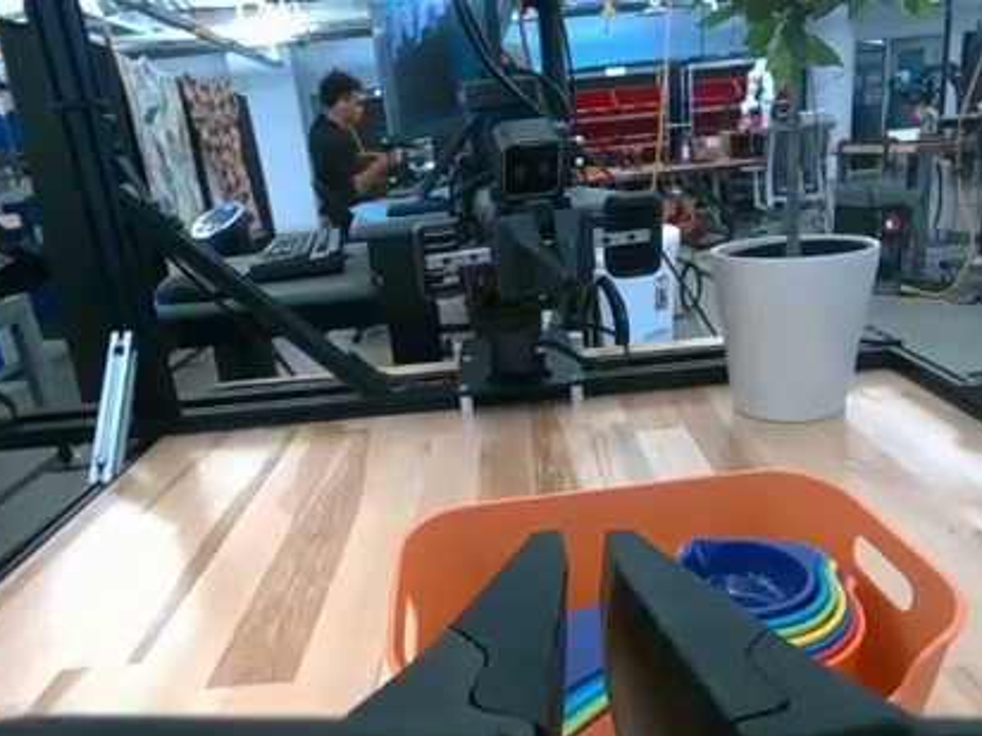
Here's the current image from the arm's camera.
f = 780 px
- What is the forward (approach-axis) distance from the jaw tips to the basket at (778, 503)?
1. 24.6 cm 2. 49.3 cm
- 1
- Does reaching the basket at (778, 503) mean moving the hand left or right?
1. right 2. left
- 1
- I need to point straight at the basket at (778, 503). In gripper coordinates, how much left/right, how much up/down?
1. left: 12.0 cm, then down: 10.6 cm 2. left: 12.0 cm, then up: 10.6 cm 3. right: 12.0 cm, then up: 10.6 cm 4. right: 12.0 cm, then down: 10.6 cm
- 4
